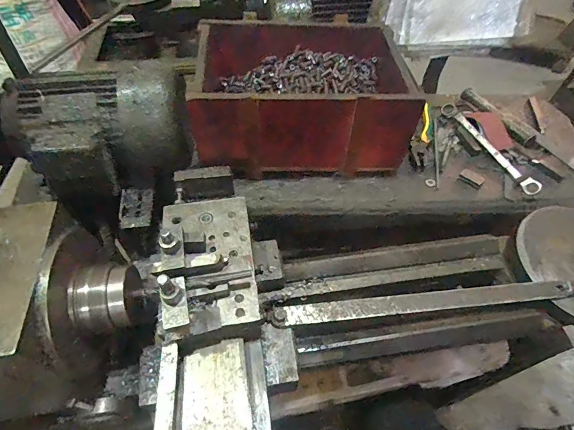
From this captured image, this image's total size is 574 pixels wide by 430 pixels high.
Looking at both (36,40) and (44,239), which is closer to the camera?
(44,239)

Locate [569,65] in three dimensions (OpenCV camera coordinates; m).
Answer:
(1.491, -0.790, 1.911)

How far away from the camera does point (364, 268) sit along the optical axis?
53.4cm

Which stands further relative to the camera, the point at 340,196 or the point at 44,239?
the point at 340,196

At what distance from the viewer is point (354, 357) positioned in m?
0.475

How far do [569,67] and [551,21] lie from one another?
27.7 centimetres

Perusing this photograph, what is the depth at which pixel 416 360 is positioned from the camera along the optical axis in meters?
0.563

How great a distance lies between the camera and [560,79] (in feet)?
6.898

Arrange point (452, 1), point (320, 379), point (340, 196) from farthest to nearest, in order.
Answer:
point (452, 1), point (340, 196), point (320, 379)

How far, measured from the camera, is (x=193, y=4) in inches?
41.54

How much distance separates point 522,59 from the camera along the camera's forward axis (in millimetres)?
2223

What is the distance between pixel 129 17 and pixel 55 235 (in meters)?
1.003

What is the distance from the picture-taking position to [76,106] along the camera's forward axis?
55.9cm

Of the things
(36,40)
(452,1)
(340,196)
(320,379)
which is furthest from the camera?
(36,40)

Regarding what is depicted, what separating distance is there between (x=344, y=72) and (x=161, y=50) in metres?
0.710

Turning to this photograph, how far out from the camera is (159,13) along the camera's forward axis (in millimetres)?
1093

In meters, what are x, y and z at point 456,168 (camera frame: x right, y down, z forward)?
(0.314, -0.086, 0.672)

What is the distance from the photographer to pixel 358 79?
66.0cm

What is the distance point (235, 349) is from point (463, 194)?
0.476 m

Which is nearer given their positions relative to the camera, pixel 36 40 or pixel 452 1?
pixel 452 1

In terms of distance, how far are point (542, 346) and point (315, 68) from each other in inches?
24.68

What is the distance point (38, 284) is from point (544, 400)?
1.460m

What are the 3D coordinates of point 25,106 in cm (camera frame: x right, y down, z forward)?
(-40.0, -16.6, 55.5)
